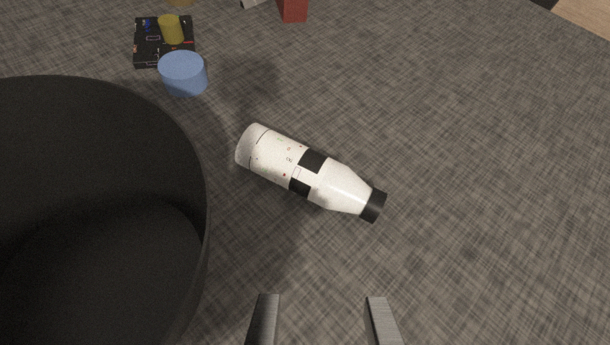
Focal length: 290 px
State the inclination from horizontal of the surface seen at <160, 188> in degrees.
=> 77
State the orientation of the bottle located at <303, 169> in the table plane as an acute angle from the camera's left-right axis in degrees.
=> 27
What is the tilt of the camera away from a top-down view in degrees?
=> 31
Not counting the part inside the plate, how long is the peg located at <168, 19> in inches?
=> 1
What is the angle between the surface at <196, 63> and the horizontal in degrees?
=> 0
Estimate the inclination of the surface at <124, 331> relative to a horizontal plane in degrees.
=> 0
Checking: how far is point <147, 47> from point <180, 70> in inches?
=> 3
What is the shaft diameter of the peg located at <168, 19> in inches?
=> 1
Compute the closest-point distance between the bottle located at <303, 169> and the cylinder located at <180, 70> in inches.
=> 4
